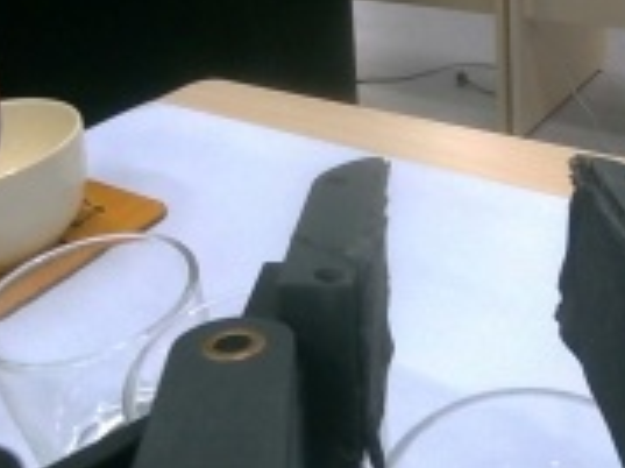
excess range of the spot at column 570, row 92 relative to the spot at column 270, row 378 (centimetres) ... 201.4
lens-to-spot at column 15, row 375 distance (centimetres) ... 24.6
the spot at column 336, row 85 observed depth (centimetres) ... 163.1
